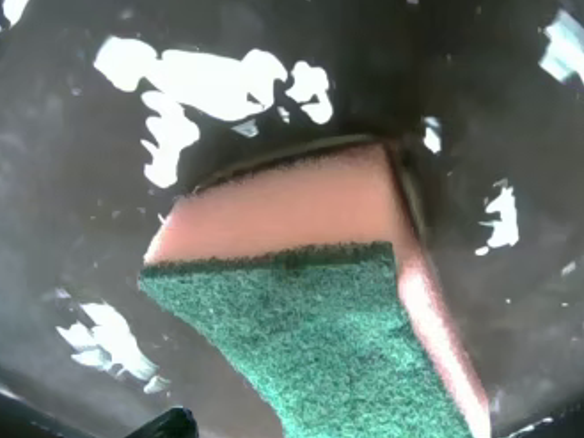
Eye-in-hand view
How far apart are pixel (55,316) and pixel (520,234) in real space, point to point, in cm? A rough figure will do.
13
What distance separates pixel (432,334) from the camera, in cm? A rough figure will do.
12
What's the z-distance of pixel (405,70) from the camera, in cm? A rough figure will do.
11
